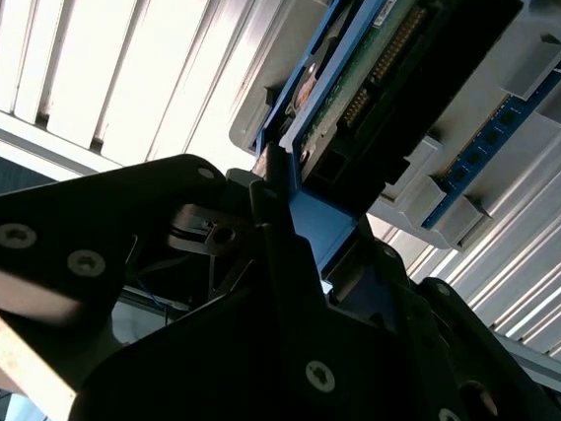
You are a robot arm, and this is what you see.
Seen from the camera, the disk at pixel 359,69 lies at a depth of 115 mm.
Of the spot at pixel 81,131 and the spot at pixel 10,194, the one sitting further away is the spot at pixel 81,131.
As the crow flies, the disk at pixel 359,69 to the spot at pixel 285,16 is 152 mm.
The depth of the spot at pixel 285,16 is 242 mm.
